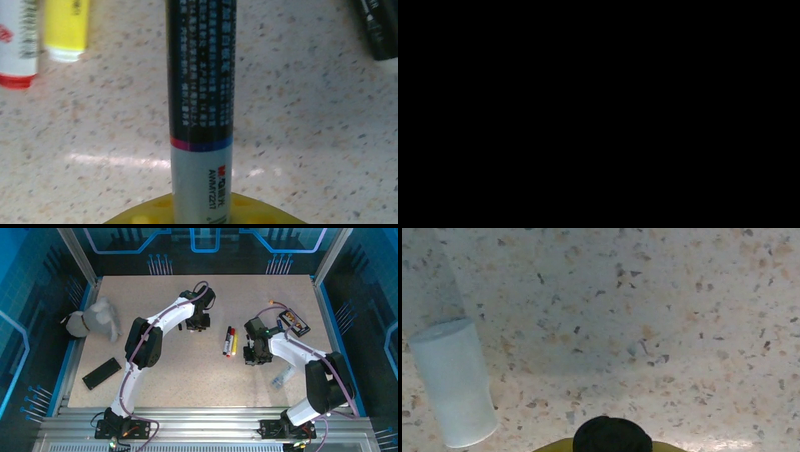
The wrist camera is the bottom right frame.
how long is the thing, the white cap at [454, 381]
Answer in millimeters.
It measures roughly 36 millimeters.
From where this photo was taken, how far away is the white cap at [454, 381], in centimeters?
Estimated at 10.8 centimeters.
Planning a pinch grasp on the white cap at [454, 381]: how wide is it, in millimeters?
17 millimeters
